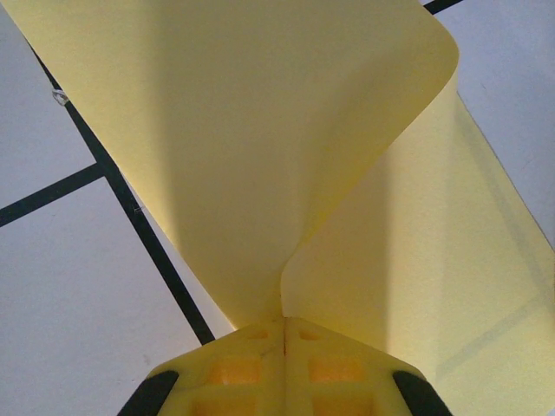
From where the picture was taken, point (112, 367) is about 0.089 m away.
From where the picture was taken, point (150, 288) is about 0.091 m away.
From where the picture was taken, point (225, 199) is about 0.093 m away.
From where the picture was taken, point (110, 181) is about 0.090 m away.
From where the picture was taken, point (134, 296) is about 0.090 m away.
